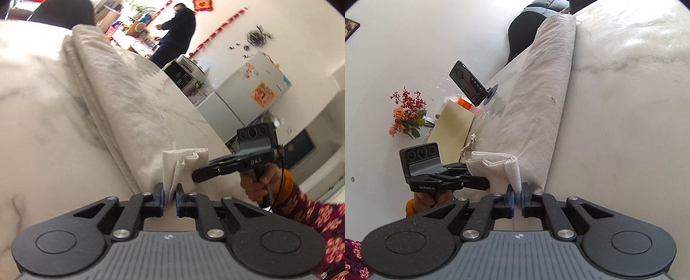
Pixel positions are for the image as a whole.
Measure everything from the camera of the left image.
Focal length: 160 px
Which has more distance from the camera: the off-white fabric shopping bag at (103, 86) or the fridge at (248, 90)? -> The fridge
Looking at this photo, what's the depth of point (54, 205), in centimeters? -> Roughly 8.4 centimeters
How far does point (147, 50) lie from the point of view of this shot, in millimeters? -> Roughly 2478 millimeters
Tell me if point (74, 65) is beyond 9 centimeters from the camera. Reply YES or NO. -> YES
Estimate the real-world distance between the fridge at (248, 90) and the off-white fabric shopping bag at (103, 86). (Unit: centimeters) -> Roughly 171.7 centimeters
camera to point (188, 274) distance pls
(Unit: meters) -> Roughly 0.036 meters
